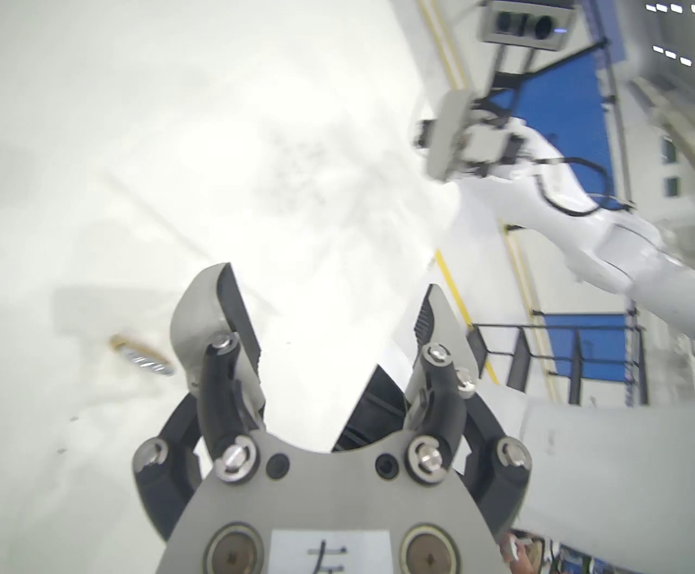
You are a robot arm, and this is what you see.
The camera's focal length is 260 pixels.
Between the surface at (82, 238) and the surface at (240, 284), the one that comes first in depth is the surface at (82, 238).
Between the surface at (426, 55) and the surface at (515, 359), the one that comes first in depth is the surface at (515, 359).
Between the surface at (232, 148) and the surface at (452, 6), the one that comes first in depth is the surface at (232, 148).
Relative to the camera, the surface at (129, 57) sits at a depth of 19.6 centimeters.
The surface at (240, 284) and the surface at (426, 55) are 283.8 centimeters apart.
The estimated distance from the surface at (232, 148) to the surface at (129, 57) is 10.4 centimeters.
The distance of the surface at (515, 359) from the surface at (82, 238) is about 223.7 centimeters.
